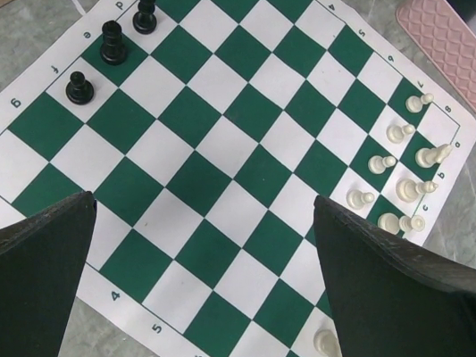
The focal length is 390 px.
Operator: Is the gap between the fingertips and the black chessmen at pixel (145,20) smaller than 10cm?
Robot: no
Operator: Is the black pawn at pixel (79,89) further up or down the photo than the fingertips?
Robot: up
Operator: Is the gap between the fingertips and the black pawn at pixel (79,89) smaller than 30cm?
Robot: yes
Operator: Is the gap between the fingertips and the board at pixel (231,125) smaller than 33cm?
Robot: yes
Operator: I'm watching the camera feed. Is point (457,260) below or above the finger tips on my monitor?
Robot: below
